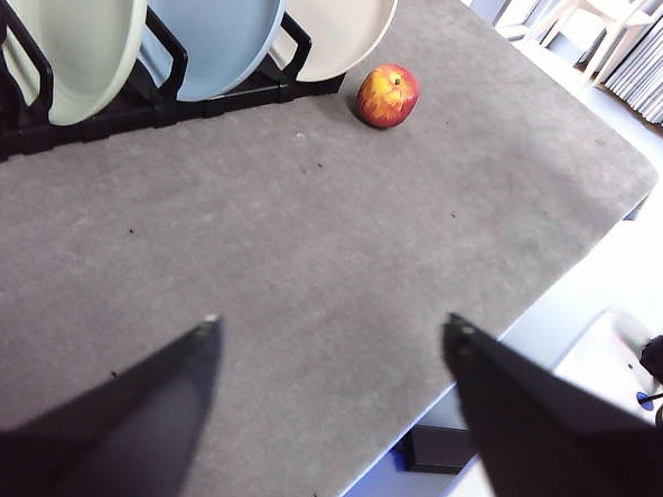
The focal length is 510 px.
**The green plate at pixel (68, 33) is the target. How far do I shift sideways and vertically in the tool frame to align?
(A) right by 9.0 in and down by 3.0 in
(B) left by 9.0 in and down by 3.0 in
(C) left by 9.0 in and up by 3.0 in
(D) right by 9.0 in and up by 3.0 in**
C

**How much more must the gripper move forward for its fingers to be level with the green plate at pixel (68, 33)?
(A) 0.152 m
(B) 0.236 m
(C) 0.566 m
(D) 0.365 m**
D

